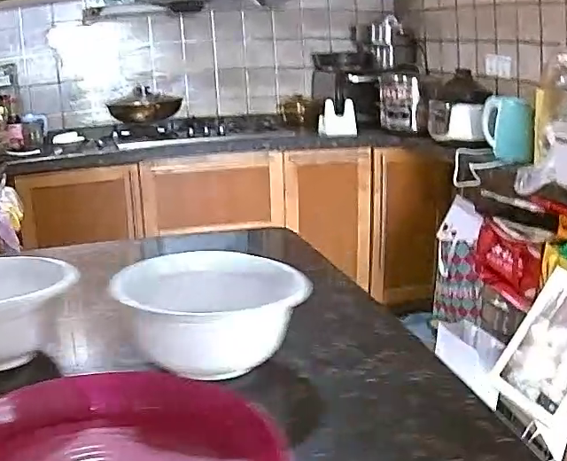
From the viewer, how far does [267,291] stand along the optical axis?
0.453 metres

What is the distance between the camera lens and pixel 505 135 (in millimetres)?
2226

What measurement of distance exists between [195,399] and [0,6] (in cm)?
283.0

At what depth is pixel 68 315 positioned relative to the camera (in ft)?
1.702

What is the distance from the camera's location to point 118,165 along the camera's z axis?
2.544m

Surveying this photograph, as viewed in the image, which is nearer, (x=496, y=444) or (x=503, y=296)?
(x=496, y=444)

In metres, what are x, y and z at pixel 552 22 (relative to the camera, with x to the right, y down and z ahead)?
(0.987, -0.770, 2.169)

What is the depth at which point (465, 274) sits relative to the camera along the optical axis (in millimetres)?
2534

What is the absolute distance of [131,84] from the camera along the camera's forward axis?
3.056 metres

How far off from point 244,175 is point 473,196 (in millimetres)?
929

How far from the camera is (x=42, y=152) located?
255.9cm

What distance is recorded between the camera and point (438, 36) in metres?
2.950

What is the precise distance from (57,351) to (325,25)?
3.023m

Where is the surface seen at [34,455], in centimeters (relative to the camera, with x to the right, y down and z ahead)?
(-13.0, 11.8, 31.8)

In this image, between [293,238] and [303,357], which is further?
[293,238]

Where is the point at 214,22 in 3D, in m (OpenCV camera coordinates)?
(-0.290, -1.008, 3.083)

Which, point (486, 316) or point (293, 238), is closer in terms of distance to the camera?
point (293, 238)

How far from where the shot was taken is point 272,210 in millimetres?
2777

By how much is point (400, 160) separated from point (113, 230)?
1.256m

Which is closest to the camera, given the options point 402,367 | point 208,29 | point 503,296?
point 402,367

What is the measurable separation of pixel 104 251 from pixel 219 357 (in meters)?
0.344

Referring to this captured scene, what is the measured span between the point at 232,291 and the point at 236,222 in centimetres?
228.3

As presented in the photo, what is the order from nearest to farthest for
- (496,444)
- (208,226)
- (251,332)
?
1. (496,444)
2. (251,332)
3. (208,226)
